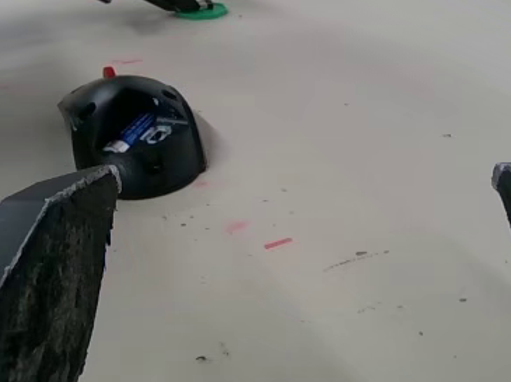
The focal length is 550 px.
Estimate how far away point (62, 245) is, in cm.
7.6
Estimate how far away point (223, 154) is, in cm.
27.8
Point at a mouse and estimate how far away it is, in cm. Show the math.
Location: (132, 123)
Edges: (73, 154), (195, 117)
Size in pixels = sqrt((195 - 73)**2 + (154 - 117)**2) = 127 px
Actual size ~ 5.8 cm
Distance from the camera = focal length * actual size / size in pixels = 550 * 5.8 / 127 = 25.1 cm
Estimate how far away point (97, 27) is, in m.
0.456
